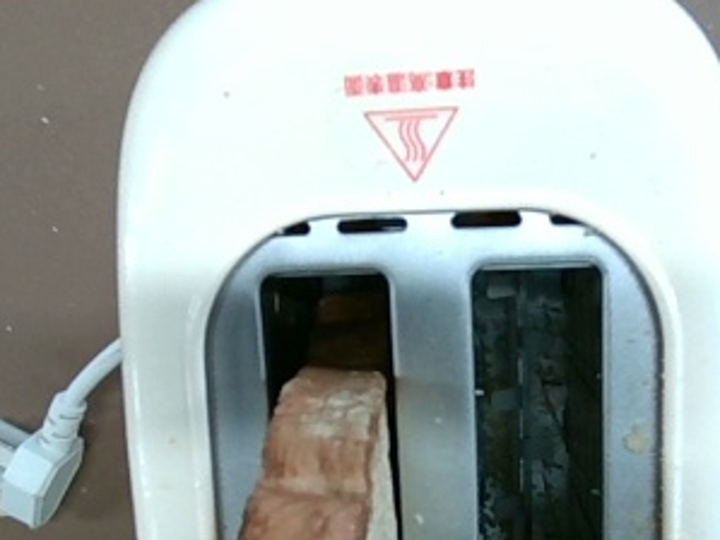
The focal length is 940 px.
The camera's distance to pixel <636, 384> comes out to 179 mm.
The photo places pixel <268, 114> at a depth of 177 mm.
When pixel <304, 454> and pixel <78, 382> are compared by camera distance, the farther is pixel <78, 382>.
